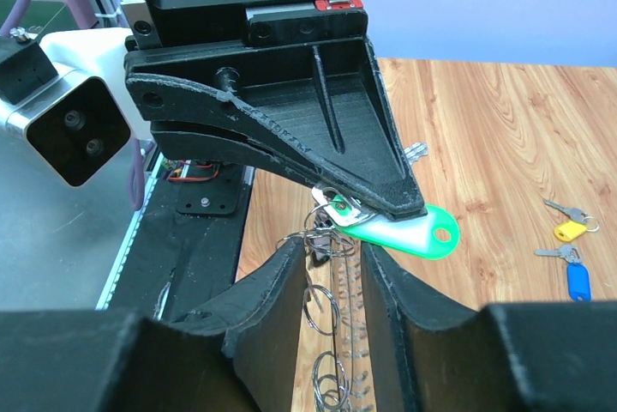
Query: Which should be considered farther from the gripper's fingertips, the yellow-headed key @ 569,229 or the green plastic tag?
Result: yellow-headed key
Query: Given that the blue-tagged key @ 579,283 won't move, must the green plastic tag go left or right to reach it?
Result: right
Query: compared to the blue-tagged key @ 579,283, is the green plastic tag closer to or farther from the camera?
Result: closer
